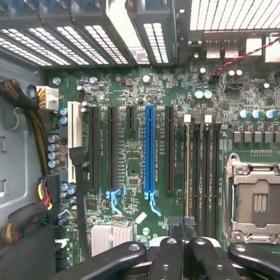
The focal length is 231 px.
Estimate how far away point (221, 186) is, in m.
0.24
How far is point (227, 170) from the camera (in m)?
0.24
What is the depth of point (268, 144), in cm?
23.8
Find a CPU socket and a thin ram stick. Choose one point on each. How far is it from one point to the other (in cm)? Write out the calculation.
CPU socket: pixel (263, 200), depth ≈ 23.9 cm
Thin ram stick: pixel (187, 169), depth ≈ 24.2 cm
Gap in the image plane ≈ 8.5 cm
Depth gap = 24.2 − 23.9 = 0.3 cm
Distance = √(gap in the image plane² + depth gap²) = √(8.5² + 0.3²) = 8.5 cm
